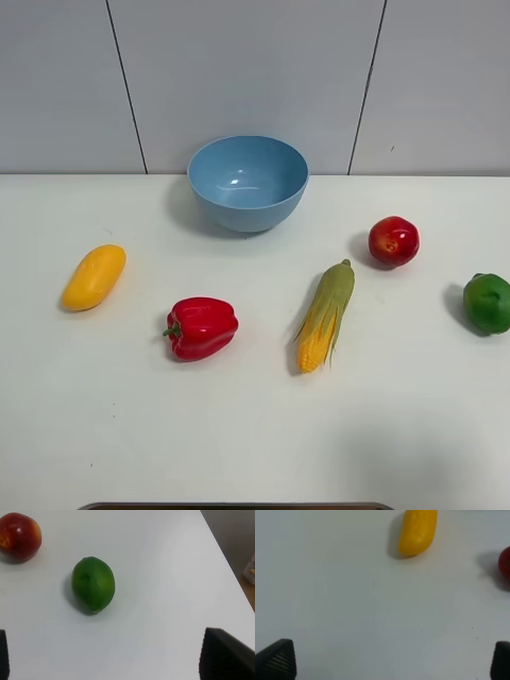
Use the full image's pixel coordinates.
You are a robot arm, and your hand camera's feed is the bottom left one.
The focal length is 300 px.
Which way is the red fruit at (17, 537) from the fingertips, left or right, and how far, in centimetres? Roughly 12.3 centimetres to the left.
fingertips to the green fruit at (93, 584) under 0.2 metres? nope
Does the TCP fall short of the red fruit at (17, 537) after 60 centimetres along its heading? nope
